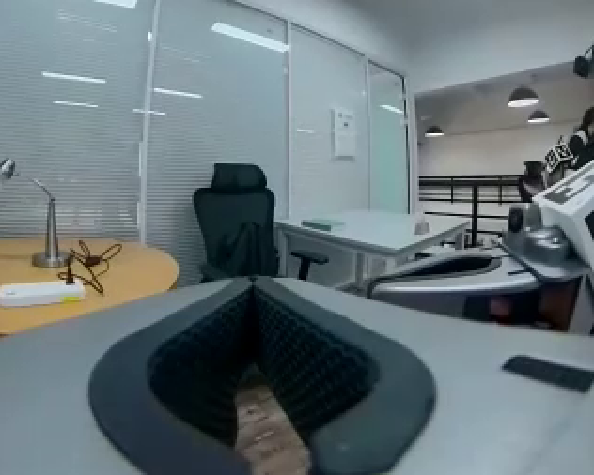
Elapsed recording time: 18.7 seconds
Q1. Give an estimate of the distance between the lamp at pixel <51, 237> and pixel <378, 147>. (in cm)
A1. 290 cm

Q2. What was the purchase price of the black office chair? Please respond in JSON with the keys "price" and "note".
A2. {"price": null, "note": "The purchase price of the chair cannot be determined from the photograph."}

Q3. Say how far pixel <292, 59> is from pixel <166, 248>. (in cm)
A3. 172 cm

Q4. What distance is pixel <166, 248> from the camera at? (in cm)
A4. 160 cm

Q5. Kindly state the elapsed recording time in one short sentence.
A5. The elapsed recording time is 18.7 seconds.

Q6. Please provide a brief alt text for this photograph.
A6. An office with glass partitions, a black swivel chair and desks is seen from a robot-mounted or hand-held camera.

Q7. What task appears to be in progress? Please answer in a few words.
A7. No clear task; gripper appears idle.

